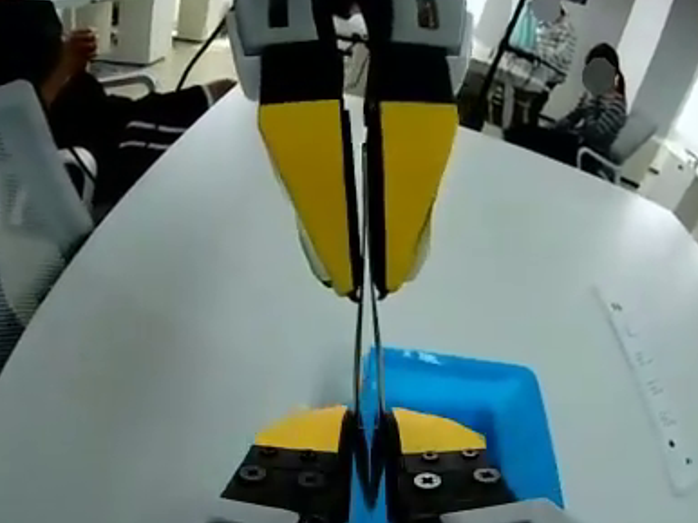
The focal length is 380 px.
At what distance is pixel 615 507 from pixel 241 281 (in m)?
0.369

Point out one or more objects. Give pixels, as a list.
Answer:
- thin metal tweezers (378, 346)

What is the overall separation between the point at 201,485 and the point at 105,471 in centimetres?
6.1

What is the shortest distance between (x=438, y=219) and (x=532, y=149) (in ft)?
6.219

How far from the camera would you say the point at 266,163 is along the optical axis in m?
0.455

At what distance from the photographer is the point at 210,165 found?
0.423 meters

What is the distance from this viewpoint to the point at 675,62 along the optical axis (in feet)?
8.123

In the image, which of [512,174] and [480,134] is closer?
[512,174]

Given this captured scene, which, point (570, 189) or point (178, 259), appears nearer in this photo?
point (178, 259)

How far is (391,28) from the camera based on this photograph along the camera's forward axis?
0.317ft

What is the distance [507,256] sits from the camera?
42.9 cm

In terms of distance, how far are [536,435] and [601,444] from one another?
0.116 metres

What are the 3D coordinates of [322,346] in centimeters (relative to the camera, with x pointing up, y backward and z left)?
(-6.4, -28.2, 2.0)

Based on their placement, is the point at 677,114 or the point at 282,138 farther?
the point at 677,114

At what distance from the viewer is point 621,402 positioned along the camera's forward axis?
28.9 centimetres

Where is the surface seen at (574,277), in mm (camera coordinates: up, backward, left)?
(-25, -429, -287)

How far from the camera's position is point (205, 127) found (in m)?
0.489

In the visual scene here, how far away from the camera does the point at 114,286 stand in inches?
10.55
